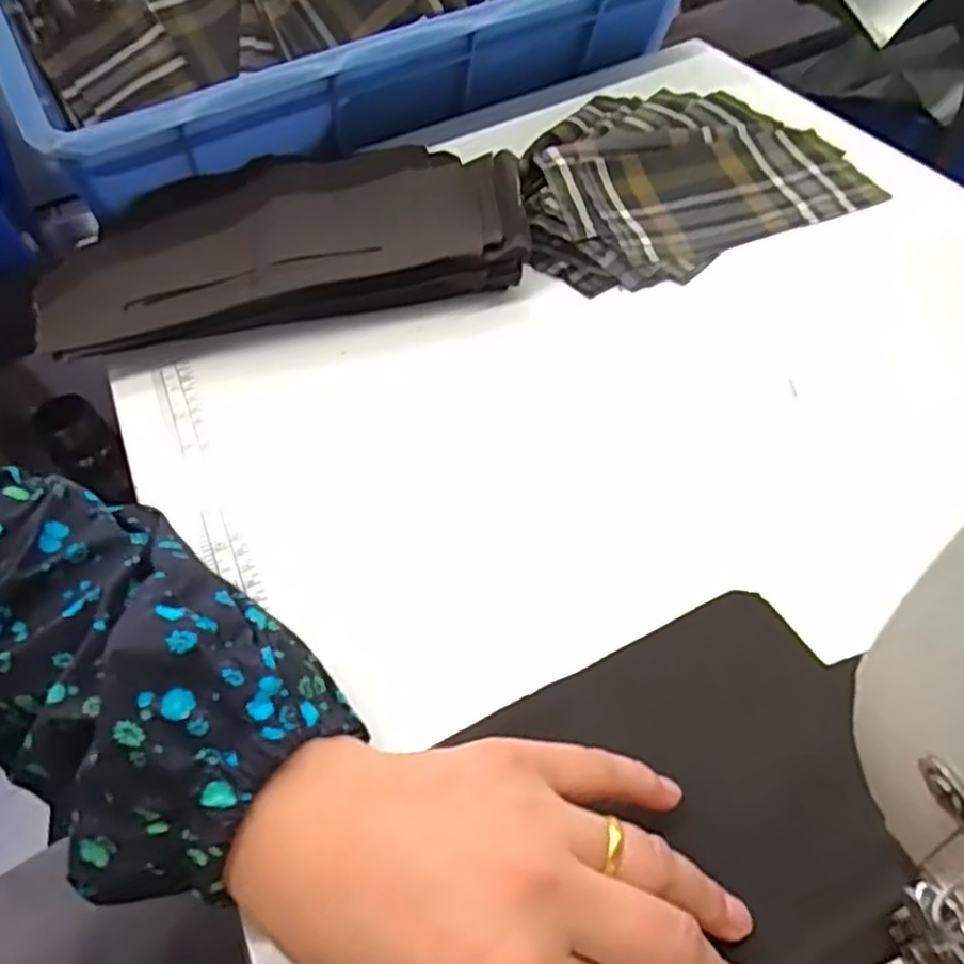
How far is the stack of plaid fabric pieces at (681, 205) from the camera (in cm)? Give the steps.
Endpoints: (530, 247), (889, 194)
Actual size ~ 24.7 cm
Size in the image = sqrt((889 - 530)**2 + (247 - 194)**2) = 363 px
Focal length ~ 770 px
Distance from the camera = focal length * actual size / size in the image = 770 * 24.7 / 363 = 52.4 cm
